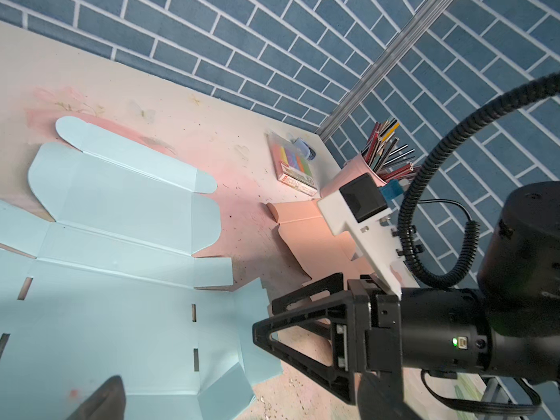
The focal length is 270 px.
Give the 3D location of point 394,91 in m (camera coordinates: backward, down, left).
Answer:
(-0.827, -0.301, -0.306)

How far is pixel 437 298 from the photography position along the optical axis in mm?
212

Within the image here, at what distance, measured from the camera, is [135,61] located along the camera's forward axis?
496mm

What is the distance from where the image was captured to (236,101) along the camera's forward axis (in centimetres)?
68.6

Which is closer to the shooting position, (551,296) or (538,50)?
(551,296)

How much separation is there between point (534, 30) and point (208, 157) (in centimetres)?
70.0

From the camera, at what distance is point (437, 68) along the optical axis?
2.501 ft

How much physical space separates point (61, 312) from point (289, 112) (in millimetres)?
739

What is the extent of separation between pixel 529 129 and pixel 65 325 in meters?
0.838

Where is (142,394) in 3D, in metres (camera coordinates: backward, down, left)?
(-0.197, 0.143, 0.114)

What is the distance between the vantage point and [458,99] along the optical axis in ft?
2.385

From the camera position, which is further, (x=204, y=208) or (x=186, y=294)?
(x=204, y=208)

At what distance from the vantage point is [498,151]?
66.9 cm

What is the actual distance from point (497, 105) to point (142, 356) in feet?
0.952

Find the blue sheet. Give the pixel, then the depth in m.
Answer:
(100, 301), 0.216 m

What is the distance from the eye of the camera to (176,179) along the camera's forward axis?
37.0cm

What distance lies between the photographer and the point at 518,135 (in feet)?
2.134
